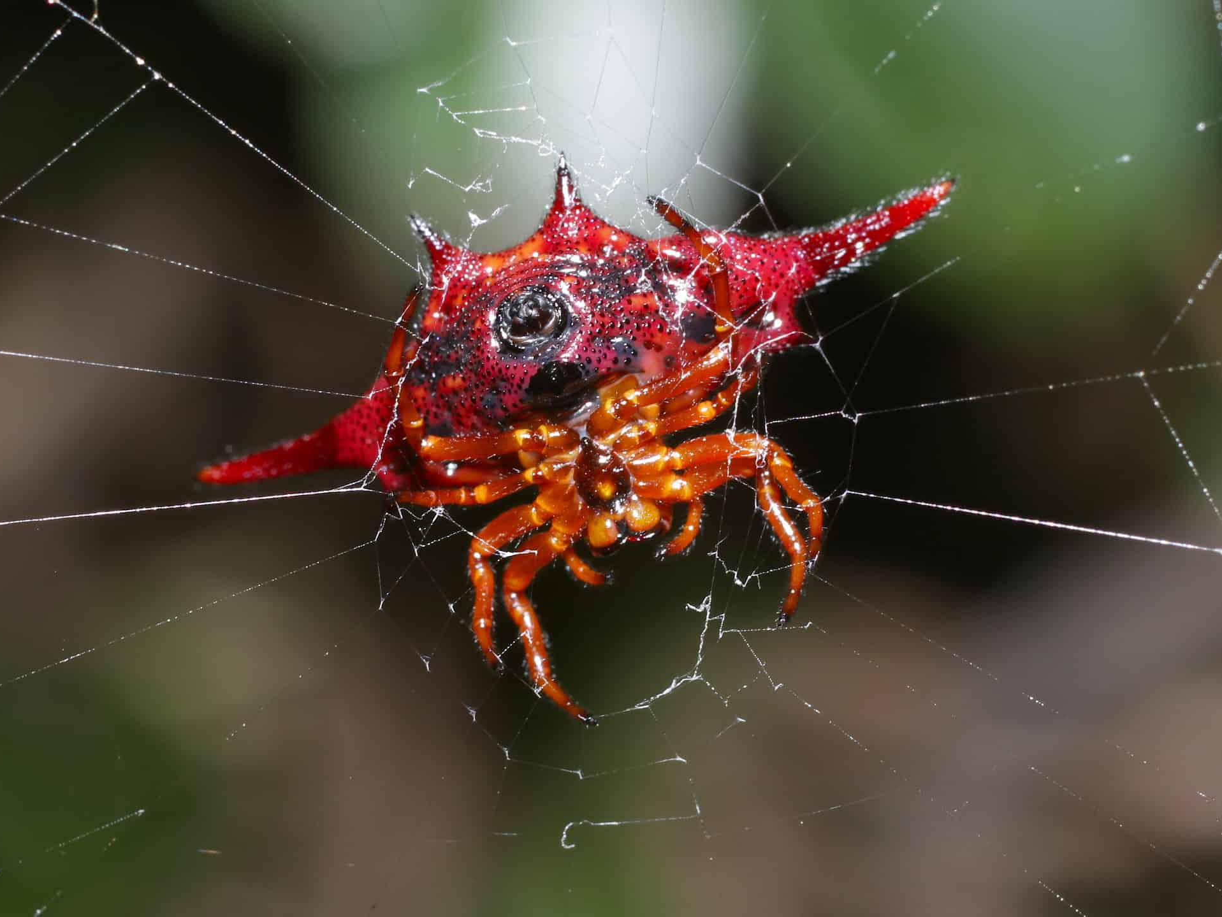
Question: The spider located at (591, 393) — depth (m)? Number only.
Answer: 0.022

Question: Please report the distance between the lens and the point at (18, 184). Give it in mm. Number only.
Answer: 30

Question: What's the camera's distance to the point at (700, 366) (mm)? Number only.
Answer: 21

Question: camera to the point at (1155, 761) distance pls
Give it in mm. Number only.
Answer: 28

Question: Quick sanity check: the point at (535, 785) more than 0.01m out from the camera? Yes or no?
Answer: Yes

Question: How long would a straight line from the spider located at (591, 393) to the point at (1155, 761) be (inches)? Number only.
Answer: 0.8

